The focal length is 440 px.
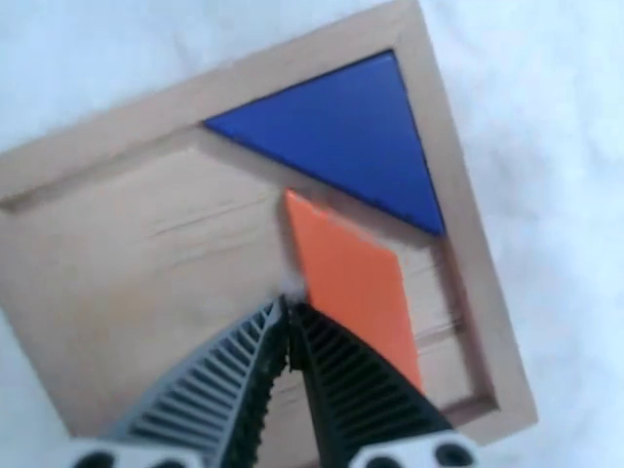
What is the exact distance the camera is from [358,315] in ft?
0.39

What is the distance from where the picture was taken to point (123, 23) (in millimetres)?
108

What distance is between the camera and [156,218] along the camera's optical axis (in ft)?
0.38

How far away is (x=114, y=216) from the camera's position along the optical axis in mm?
115

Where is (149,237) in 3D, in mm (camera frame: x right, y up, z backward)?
(-43, -1, -116)

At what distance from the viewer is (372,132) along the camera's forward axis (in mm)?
111

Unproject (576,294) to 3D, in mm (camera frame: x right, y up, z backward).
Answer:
(78, -18, -131)

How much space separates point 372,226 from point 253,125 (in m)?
0.04

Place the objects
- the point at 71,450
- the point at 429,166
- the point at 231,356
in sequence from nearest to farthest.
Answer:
the point at 71,450 → the point at 231,356 → the point at 429,166

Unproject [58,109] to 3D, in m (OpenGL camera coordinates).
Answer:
(-0.063, 0.031, -0.110)

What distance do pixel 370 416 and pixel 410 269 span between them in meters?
0.05

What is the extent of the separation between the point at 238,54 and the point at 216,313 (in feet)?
0.22

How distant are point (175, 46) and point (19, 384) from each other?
9.9 cm

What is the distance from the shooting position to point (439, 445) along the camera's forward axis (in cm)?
7.4

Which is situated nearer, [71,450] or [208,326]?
[71,450]

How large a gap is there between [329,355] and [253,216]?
42 millimetres

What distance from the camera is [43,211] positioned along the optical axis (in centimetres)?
11.3

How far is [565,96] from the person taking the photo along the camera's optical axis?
0.12 m

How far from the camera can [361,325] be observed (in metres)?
0.12

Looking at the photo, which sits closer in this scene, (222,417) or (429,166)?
(222,417)

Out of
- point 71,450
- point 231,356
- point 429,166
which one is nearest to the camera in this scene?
point 71,450

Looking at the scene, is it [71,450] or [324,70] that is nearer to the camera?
[71,450]

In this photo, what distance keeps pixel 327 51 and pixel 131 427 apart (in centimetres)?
9.1
